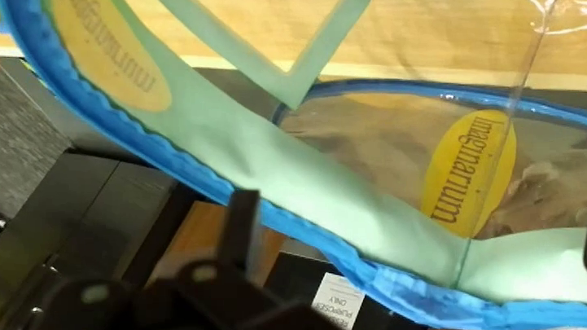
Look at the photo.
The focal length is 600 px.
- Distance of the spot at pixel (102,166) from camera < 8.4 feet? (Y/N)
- N
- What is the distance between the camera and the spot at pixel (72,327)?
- It's 0.3 feet away.
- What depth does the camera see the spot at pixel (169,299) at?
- That's 0.4 feet.
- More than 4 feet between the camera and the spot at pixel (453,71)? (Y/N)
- N
